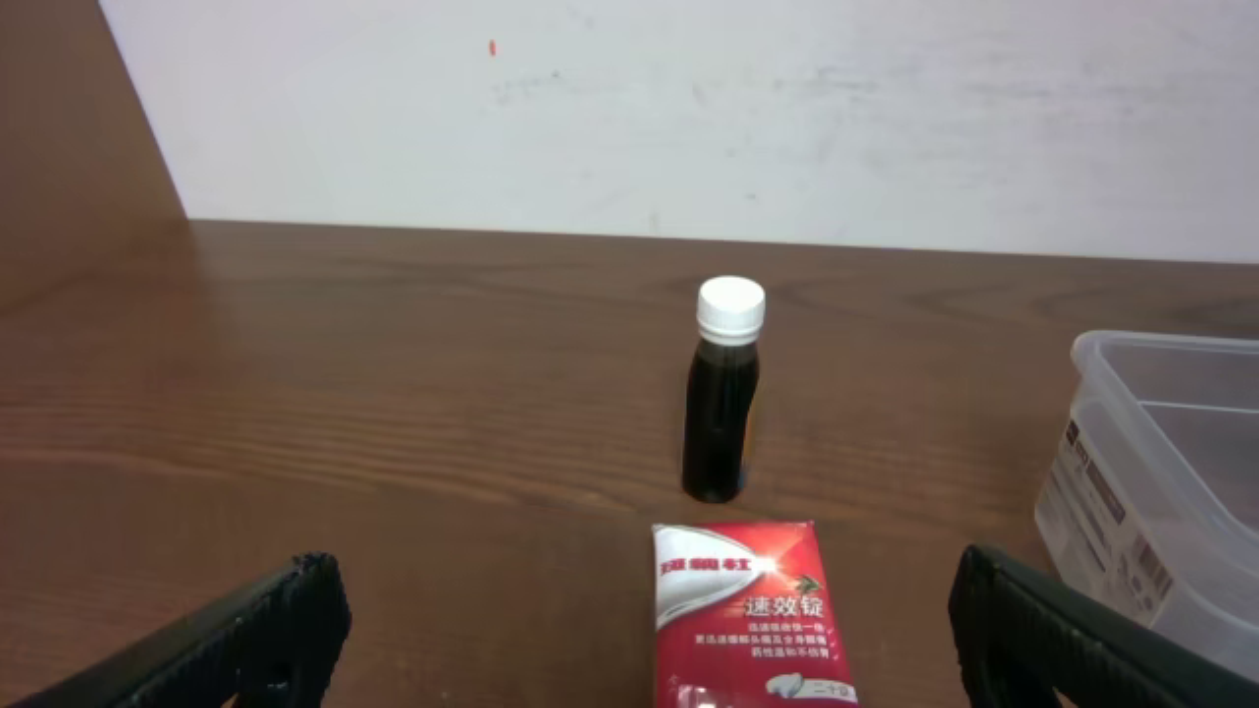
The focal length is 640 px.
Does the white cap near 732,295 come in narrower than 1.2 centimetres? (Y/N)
N

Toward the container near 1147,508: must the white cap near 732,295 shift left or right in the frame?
right

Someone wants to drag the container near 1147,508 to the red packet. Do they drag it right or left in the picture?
left

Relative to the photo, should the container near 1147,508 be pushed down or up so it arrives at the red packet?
down

